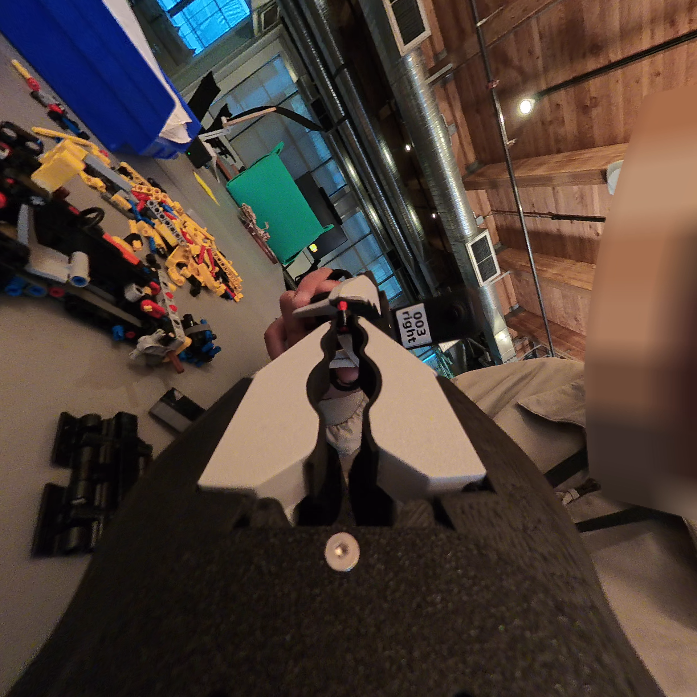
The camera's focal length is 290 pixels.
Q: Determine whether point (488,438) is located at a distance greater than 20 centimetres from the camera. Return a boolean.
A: false
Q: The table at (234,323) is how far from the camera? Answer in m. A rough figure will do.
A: about 0.38 metres
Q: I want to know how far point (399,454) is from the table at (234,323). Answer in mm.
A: about 356 millimetres
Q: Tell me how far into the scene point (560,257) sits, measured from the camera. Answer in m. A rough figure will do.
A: about 3.63 metres
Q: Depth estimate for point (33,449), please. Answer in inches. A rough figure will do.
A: about 4 inches
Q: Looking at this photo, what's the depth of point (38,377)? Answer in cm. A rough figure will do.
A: about 13 centimetres
